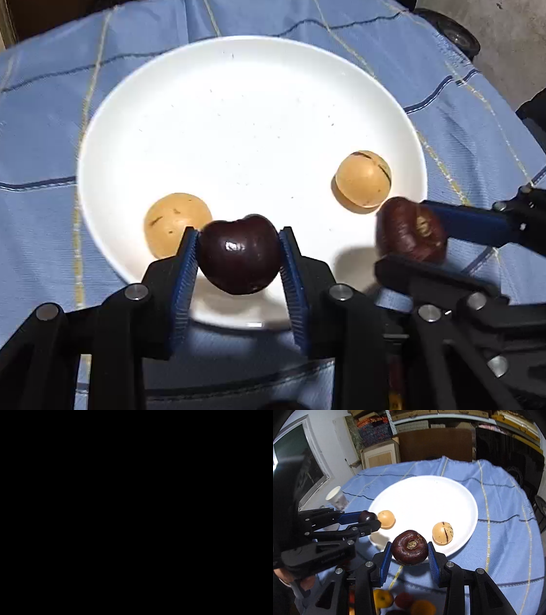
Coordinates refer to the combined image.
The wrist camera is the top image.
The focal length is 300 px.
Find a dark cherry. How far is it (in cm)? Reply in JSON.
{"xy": [238, 259], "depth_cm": 10.1}
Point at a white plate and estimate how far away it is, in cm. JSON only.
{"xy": [251, 115], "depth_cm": 26.1}
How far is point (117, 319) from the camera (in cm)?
6.4
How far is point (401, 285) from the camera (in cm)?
10.0
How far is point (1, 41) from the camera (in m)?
0.79
